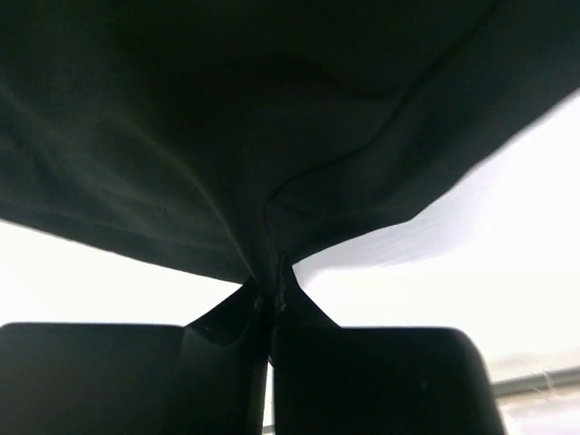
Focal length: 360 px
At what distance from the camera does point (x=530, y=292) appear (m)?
Estimated at 0.159 meters.
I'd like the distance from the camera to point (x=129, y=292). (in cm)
Point (x=129, y=292) sits about 16.9 centimeters away.
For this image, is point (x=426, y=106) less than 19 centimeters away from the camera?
Yes
